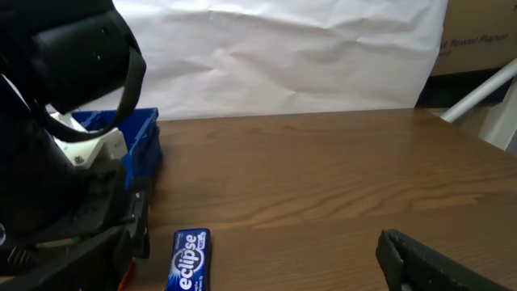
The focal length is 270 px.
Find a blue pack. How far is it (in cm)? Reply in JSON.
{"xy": [189, 271], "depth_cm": 25.1}
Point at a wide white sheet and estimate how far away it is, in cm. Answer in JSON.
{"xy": [246, 56], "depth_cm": 55.9}
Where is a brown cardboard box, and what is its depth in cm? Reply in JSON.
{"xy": [478, 47], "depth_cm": 69.5}
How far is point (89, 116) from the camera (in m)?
0.44
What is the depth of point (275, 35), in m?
0.55
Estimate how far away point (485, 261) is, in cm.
28.6
